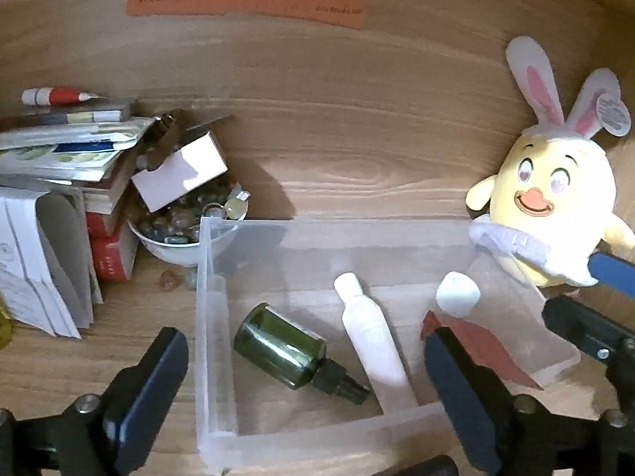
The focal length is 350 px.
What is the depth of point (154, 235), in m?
0.26
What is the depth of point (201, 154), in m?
0.26
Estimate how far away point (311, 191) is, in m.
0.38
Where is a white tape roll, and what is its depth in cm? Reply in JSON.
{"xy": [459, 296], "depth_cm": 29.6}
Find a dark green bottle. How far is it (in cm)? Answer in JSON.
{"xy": [290, 354], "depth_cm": 21.0}
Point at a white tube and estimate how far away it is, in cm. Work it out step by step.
Location: (367, 321)
Edges: (355, 350), (392, 333)
Span in the image = sqrt((392 - 355)^2 + (350 - 333)^2) = 41 px
True span: about 3.2 cm
Depth = focal length * true span / span in the image = 350 * 3.2 / 41 = 27.3 cm
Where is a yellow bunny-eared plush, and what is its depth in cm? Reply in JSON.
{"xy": [556, 207], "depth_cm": 28.5}
